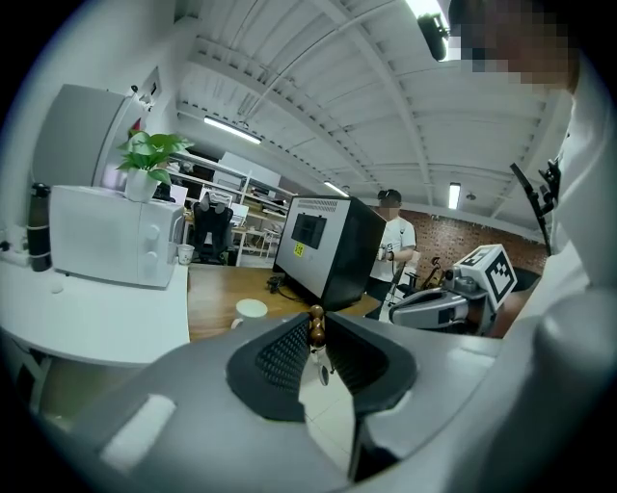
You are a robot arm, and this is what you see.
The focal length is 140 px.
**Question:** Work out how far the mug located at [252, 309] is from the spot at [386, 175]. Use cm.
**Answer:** 391.1 centimetres

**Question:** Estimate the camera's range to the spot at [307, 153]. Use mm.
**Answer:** 3276 millimetres

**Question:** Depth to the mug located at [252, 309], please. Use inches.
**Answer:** 13.5 inches

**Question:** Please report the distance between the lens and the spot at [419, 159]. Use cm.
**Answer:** 193.3 centimetres

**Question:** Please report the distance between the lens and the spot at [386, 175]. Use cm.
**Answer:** 314.8 centimetres

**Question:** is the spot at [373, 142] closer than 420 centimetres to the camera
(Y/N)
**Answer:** Y

